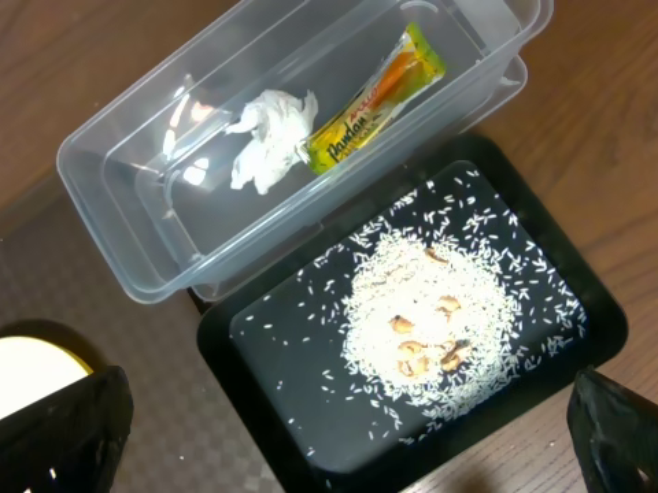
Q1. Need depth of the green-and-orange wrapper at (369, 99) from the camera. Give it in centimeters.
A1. 34.3

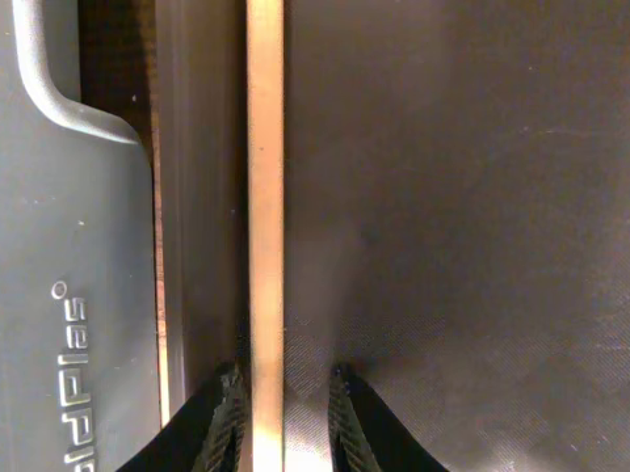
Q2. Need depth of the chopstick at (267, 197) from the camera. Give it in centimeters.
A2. 9.5

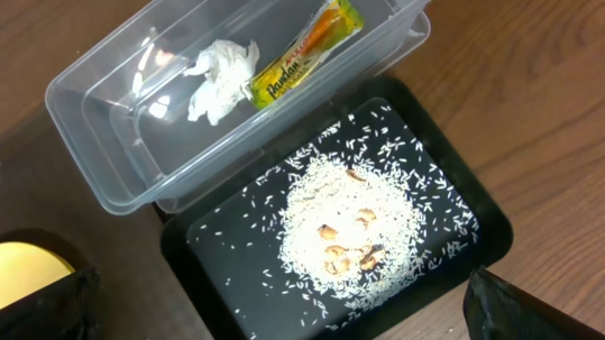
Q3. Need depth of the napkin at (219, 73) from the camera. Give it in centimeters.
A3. 35.0

